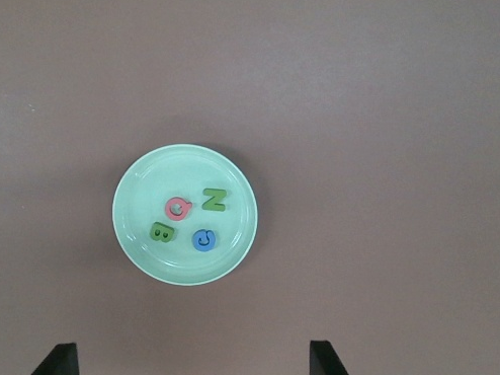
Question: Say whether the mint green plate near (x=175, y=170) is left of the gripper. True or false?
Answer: true

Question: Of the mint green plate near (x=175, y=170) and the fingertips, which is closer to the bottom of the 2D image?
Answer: the fingertips

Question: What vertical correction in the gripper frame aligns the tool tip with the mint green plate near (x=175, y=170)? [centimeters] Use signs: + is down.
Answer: -6.3

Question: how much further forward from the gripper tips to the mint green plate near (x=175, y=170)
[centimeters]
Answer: 38.7

